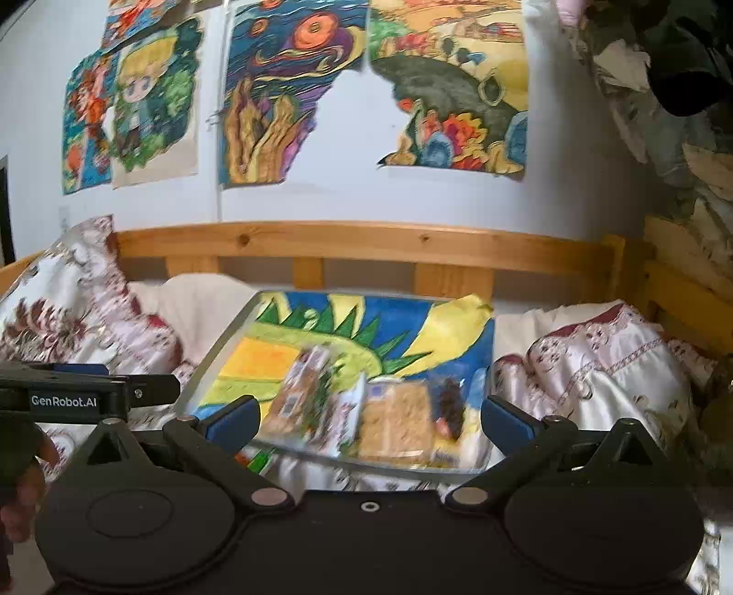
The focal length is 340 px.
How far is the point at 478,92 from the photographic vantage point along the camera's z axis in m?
0.435

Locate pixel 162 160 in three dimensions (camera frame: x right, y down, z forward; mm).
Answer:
(-413, -308, 537)

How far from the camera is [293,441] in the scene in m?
0.321

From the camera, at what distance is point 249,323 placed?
0.506 metres

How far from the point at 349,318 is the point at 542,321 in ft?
0.868

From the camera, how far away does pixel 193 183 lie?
0.552m

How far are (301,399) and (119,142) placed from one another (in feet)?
2.262

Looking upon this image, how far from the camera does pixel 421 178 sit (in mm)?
509

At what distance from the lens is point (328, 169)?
0.522 metres

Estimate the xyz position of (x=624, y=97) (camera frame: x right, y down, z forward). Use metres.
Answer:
(0.336, -0.290, 0.287)

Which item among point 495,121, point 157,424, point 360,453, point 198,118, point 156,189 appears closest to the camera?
point 360,453

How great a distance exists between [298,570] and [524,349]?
0.399 m

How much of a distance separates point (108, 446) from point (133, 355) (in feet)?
1.411

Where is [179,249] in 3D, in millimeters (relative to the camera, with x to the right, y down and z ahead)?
(-342, -120, 536)

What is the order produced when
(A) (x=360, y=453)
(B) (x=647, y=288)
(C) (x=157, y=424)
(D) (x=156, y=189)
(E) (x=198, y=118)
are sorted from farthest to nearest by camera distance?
(D) (x=156, y=189), (E) (x=198, y=118), (B) (x=647, y=288), (C) (x=157, y=424), (A) (x=360, y=453)

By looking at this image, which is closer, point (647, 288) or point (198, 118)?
point (647, 288)

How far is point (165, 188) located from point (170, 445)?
672 mm

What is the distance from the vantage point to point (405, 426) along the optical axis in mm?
326

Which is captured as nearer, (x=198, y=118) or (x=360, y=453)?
(x=360, y=453)

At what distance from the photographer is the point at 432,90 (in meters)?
0.447

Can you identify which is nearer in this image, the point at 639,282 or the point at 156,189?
the point at 639,282

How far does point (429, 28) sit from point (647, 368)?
1.868ft

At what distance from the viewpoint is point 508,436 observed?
105mm
